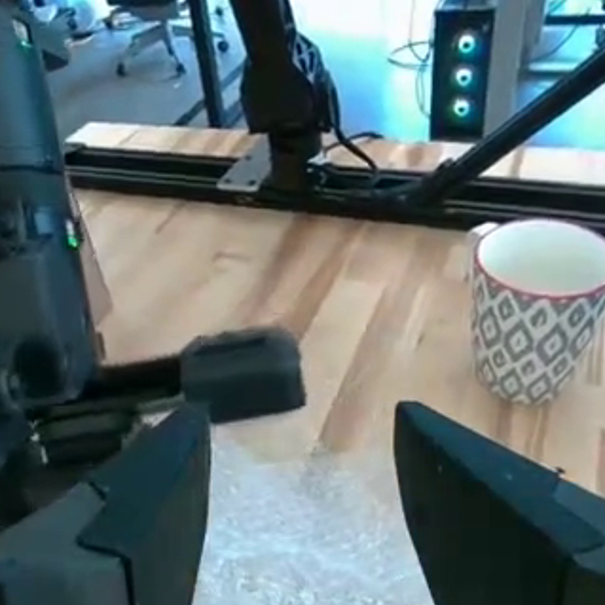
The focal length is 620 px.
To push the mug off the nearer of the photo's left and right edges, which side of it do I poke, left or right?
left
Turned upside down by a half turn, would the image show the mug in its left half?
yes
